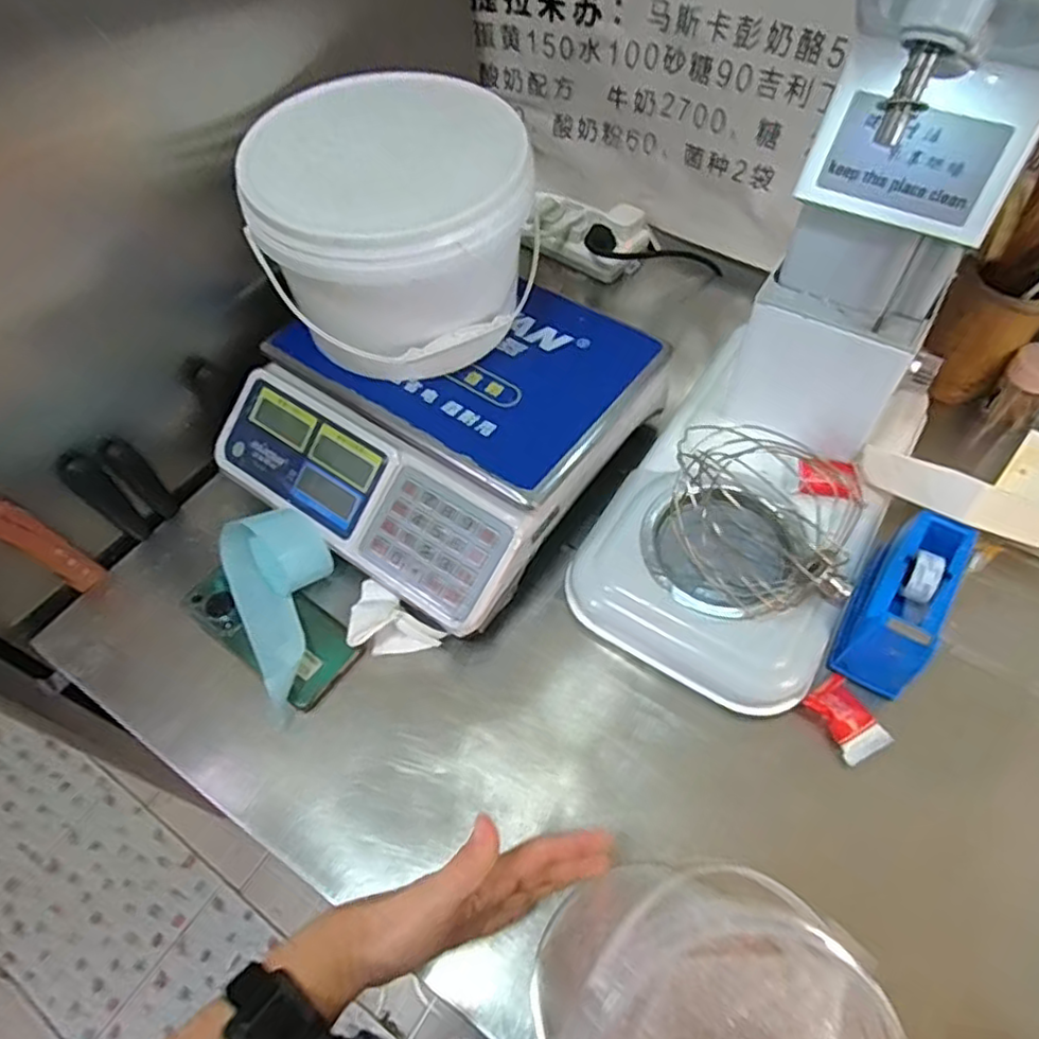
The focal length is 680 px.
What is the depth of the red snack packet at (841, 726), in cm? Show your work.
Edge pixels: (816, 687), (872, 755)
True size ~ 7.1 cm
Size in the image = sqrt((872 - 816)**2 + (755 - 687)**2) = 88 px
Distance from the camera = focal length * true size / size in the image = 680 * 7.1 / 88 = 54.9 cm
